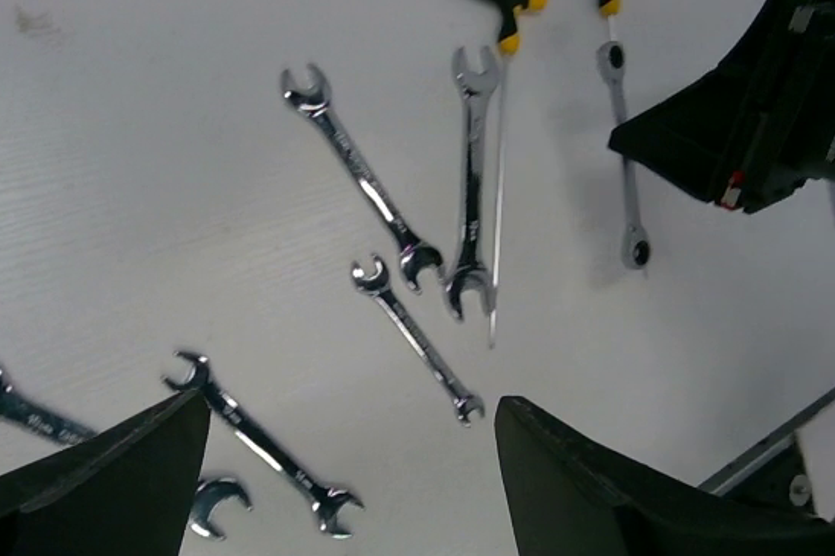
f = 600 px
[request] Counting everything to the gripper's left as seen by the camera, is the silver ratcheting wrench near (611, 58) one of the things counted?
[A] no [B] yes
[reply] [A] no
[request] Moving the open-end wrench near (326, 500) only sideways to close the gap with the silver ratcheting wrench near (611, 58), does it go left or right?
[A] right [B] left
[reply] [A] right
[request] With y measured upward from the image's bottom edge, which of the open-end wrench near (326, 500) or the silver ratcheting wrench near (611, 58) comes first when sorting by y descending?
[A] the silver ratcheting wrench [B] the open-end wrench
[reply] [A] the silver ratcheting wrench
